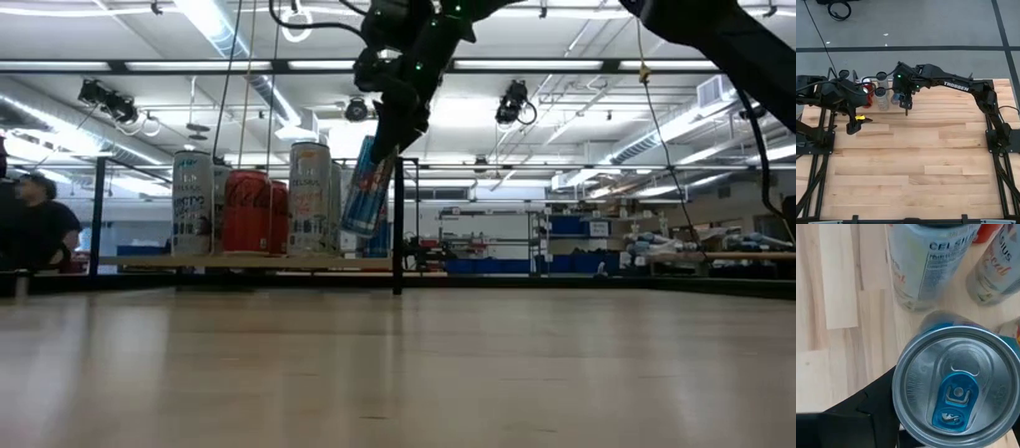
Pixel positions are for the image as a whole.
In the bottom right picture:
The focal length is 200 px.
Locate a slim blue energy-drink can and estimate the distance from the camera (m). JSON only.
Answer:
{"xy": [957, 387], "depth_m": 0.073}

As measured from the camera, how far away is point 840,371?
28.1 centimetres

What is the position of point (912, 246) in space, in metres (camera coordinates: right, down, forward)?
(0.003, -0.048, 0.108)

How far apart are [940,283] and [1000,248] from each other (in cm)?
5.8

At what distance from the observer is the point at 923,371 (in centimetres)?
7.6

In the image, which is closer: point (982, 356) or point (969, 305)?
point (982, 356)

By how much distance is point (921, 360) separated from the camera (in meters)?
0.07

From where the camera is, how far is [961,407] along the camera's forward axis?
74 millimetres

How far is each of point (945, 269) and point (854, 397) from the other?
0.324 feet

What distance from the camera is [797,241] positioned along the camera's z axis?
30.3 cm

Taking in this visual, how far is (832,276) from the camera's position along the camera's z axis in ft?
0.98

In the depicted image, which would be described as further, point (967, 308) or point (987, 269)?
point (967, 308)

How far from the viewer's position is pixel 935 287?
0.16 meters

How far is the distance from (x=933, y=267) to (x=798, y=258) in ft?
0.82

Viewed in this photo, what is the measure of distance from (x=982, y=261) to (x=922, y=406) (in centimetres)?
16.9

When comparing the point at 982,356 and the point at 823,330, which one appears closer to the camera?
the point at 982,356

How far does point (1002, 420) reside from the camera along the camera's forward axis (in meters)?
0.07

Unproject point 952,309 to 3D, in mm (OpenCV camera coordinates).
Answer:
(56, -33, 247)
